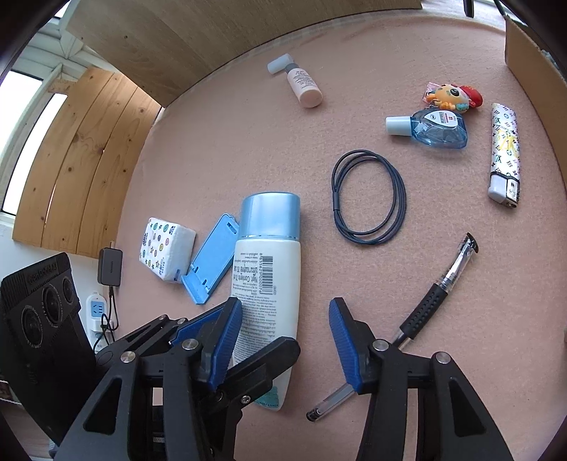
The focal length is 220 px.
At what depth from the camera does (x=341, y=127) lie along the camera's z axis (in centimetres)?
14.3

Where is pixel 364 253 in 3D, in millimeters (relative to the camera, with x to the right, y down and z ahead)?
(46, 5, 122)

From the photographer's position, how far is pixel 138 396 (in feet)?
0.162

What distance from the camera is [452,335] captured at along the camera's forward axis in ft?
0.281

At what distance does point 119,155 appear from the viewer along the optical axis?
1.128ft

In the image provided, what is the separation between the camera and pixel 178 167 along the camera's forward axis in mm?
255

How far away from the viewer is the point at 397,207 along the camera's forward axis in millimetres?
116

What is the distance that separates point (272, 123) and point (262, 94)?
2.29 inches

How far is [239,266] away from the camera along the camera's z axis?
128 mm

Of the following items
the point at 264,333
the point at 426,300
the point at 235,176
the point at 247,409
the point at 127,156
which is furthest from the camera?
the point at 127,156

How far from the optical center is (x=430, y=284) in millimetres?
99

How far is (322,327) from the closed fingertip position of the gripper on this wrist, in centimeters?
2.6

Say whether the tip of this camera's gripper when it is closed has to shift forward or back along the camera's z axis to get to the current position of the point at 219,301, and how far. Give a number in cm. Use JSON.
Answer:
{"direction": "forward", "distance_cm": 4.3}

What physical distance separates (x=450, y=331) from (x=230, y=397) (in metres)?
0.115

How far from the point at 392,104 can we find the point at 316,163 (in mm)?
78

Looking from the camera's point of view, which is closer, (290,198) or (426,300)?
(426,300)

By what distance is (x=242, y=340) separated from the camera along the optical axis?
4.79 inches

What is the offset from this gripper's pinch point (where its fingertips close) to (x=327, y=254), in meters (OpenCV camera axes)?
(0.025, -0.031, 0.004)

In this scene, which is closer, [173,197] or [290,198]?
[290,198]

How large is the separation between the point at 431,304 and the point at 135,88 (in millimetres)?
664

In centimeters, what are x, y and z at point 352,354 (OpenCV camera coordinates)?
(2.6, 4.2, 7.4)

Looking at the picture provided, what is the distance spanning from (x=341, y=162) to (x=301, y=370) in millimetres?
142

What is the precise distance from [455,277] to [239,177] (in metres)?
0.180

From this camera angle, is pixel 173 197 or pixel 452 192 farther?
pixel 173 197

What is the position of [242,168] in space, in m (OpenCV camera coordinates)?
(-0.038, -0.070, 0.187)

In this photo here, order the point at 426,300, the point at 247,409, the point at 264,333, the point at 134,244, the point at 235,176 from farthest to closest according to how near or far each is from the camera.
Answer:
1. the point at 134,244
2. the point at 235,176
3. the point at 247,409
4. the point at 264,333
5. the point at 426,300

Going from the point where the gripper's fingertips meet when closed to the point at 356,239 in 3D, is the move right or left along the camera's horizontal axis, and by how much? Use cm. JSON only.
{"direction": "right", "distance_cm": 4.1}
